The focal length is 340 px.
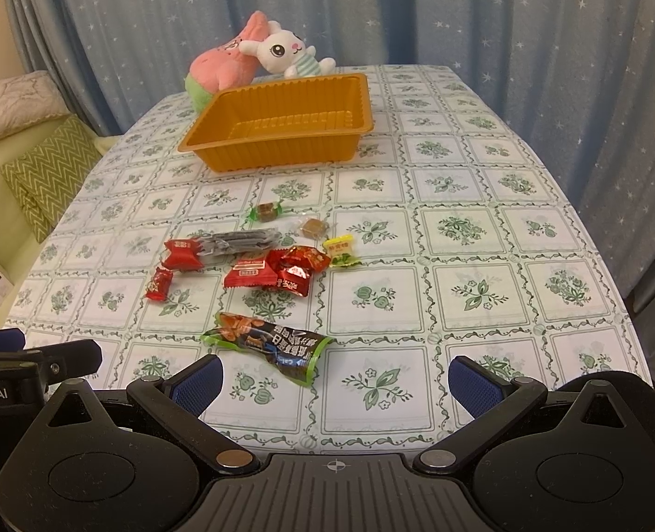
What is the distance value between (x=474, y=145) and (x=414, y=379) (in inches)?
15.21

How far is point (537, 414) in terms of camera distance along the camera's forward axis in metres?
0.071

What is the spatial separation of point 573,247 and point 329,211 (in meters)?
0.293

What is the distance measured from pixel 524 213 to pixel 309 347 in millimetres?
302

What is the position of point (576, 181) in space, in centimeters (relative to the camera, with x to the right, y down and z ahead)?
(78.4, -27.5, 86.8)

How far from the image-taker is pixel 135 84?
1.100 m

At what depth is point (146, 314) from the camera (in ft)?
1.109

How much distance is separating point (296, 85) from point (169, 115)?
372 millimetres

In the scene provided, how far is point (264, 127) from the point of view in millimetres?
574

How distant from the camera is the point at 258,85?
0.559 m

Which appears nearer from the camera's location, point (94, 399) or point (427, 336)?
point (94, 399)

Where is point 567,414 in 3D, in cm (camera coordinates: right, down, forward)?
(5.5, 3.4, 6.1)

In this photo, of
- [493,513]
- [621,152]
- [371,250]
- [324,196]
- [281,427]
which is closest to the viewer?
[493,513]

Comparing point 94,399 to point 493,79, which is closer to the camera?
point 94,399

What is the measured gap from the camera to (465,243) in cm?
35.2

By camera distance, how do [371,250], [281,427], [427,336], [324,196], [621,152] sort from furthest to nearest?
1. [621,152]
2. [324,196]
3. [371,250]
4. [427,336]
5. [281,427]

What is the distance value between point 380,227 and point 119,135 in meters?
1.508

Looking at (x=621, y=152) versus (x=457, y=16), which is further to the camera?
(x=621, y=152)

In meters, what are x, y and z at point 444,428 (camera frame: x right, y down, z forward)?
(0.087, 0.121, 0.230)

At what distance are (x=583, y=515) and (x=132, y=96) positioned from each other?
159.2 cm

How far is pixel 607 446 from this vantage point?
0.046 metres

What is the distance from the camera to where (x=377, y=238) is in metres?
0.371

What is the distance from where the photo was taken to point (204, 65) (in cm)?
60.0
